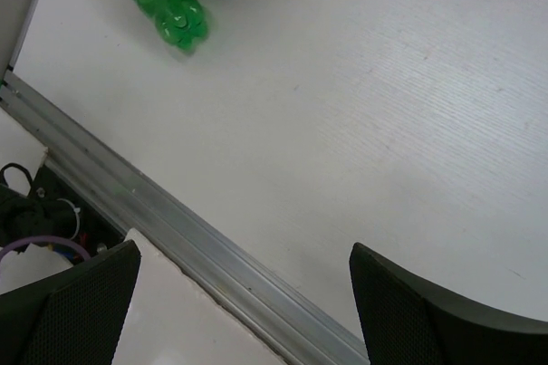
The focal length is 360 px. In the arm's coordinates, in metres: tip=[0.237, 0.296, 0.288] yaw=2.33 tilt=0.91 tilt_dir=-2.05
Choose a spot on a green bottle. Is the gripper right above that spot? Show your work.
Green bottle: at (177, 13)
Where the gripper would land: (346, 215)
Error right in the picture ~ -0.187 m
Error up in the picture ~ 0.231 m
Picture right, in the arm's axes = (cos(yaw), sin(yaw)) = (cos(2.33), sin(2.33)) = (-0.688, 0.725)
Picture up, in the arm's axes = (-sin(yaw), cos(yaw)) = (-0.725, -0.688)
Move = error right * picture right + error up * picture up = -0.187 * (-0.688, 0.725) + 0.231 * (-0.725, -0.688) = (-0.039, -0.295) m
Target = tip + move = (0.237, 0.296) + (-0.039, -0.295) = (0.198, 0.001) m
Distance to move = sqrt((-0.039)**2 + (-0.295)**2) = 0.298 m
Lined up (within 0.02 m)? 0.298 >= 0.02, so no
